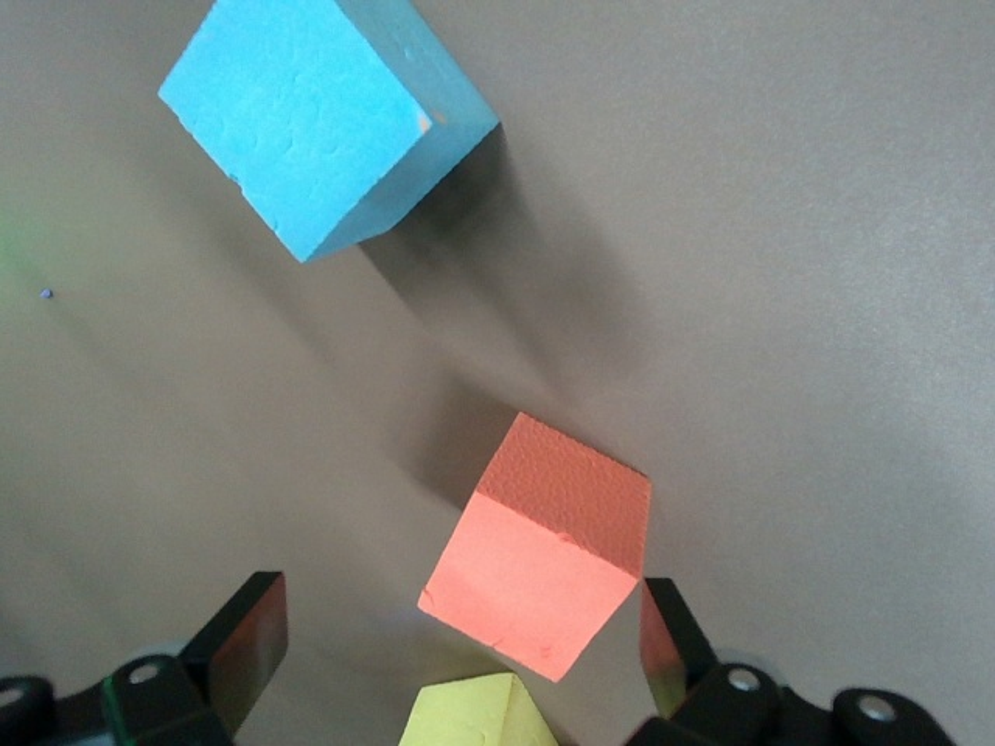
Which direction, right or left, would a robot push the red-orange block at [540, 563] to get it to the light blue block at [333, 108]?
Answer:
Left
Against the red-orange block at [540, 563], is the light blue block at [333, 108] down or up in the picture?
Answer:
Up
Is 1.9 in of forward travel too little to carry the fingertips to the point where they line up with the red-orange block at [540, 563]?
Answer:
No
